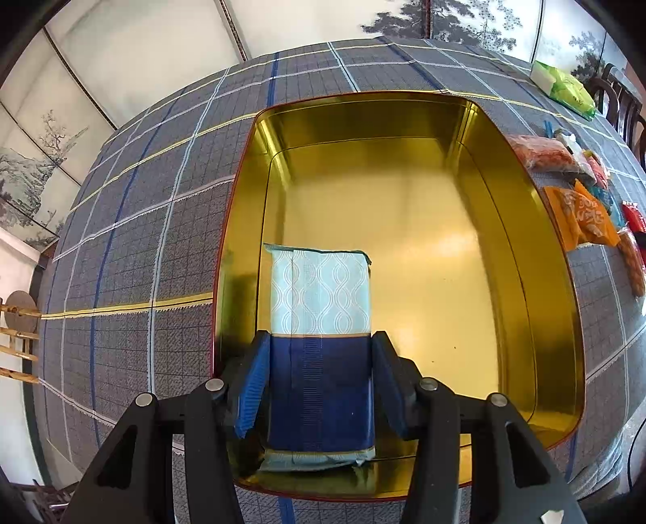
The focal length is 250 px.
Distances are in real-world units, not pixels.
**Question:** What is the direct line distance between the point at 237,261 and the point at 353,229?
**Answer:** Close to 7.9 cm.

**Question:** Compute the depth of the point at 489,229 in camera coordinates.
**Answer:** I'd estimate 14.6 cm.

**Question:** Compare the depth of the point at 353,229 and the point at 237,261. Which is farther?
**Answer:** My answer is the point at 353,229.

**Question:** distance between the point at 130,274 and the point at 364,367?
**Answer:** Approximately 22.1 cm.

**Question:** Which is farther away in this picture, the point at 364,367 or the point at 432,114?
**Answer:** The point at 432,114 is farther.

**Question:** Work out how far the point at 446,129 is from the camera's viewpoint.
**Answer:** I'd estimate 17.4 cm.

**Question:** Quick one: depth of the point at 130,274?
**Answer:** It's about 18.6 cm away.

